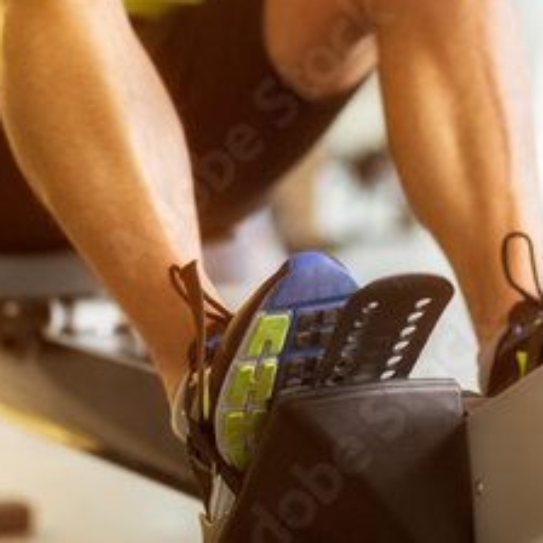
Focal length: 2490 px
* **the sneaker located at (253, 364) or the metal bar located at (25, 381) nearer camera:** the sneaker
